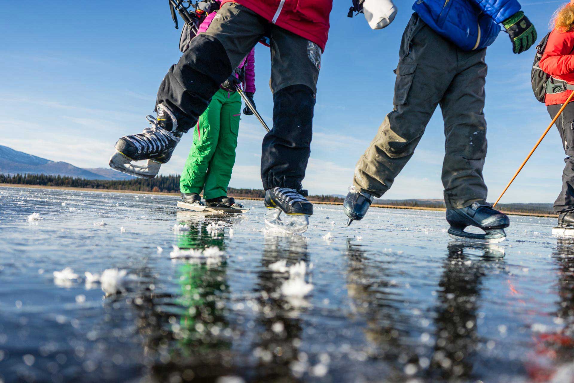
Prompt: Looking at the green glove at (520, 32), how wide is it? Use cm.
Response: 10.7 centimetres

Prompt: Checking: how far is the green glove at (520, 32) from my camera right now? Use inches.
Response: 84.1 inches

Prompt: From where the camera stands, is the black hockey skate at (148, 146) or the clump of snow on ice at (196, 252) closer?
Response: the clump of snow on ice

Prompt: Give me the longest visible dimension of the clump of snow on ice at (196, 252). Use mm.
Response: 143 millimetres

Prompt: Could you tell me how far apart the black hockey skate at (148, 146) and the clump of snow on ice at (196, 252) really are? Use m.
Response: 0.749 metres

